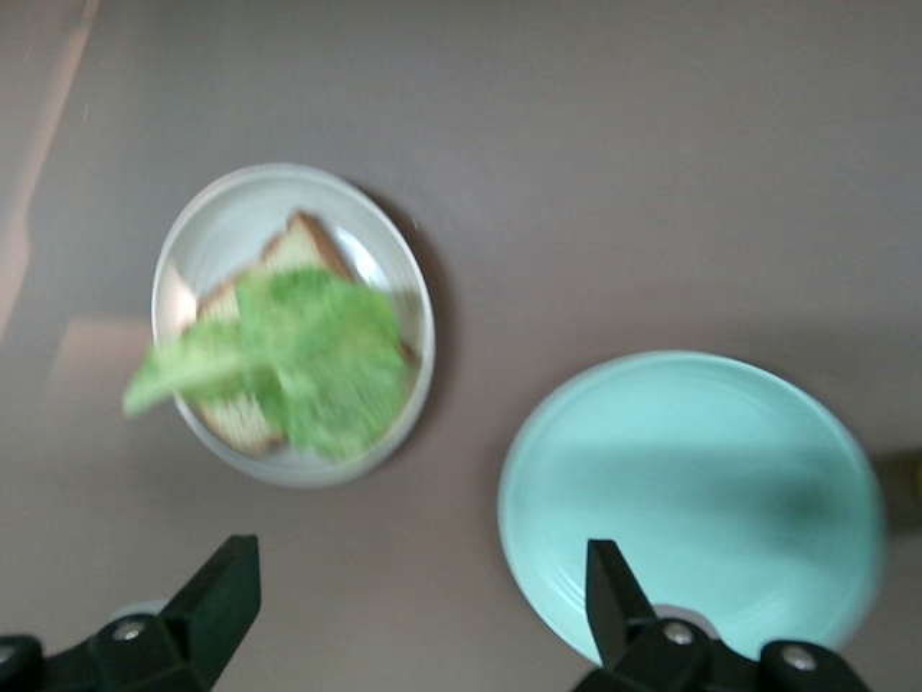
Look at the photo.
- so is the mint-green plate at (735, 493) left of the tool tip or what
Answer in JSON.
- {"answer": false}
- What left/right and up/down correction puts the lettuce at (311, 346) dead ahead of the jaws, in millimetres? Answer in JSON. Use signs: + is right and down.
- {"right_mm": -78, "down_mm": -41}
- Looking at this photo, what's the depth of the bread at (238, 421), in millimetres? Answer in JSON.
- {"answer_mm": 371}
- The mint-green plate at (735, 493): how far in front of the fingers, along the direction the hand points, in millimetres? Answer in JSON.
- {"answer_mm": 150}
